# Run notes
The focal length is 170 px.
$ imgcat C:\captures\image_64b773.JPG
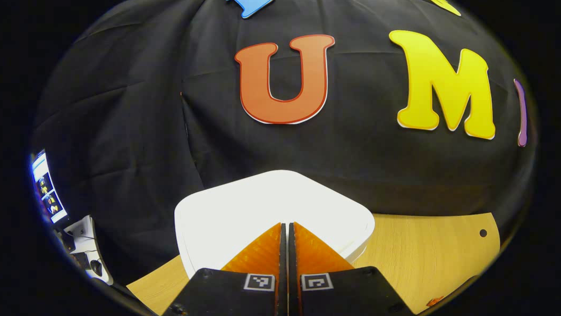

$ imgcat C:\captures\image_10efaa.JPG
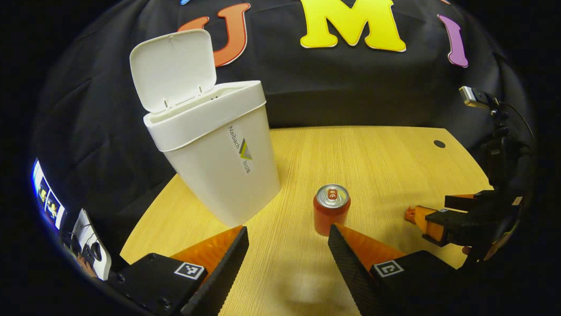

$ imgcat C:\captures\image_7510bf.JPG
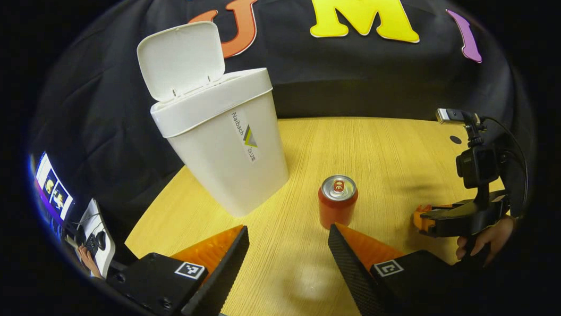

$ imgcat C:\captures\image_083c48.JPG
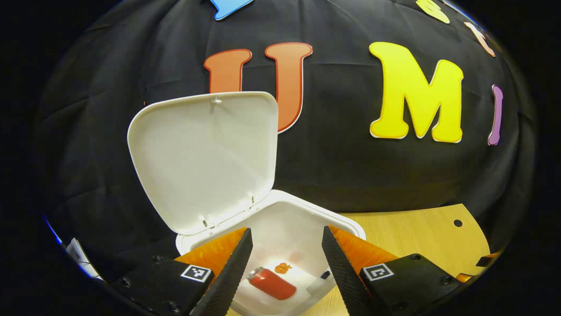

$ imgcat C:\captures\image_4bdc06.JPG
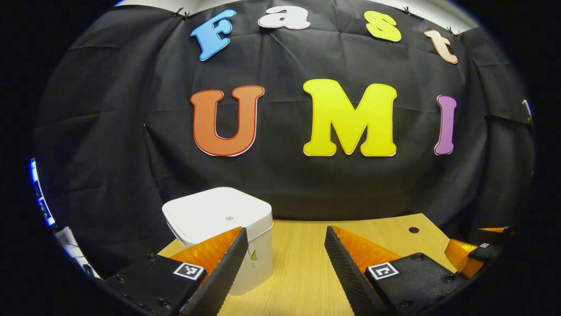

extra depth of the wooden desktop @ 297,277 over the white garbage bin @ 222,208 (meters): 0.06
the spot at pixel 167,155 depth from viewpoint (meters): 0.64
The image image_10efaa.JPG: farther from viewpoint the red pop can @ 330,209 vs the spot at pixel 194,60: spot at pixel 194,60
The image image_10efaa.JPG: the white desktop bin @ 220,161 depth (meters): 0.25
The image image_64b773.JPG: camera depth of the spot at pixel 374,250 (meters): 0.34
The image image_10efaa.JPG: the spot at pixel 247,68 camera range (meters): 0.48
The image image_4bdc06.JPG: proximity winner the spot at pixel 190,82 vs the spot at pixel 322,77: spot at pixel 322,77
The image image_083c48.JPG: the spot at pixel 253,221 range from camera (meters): 0.25
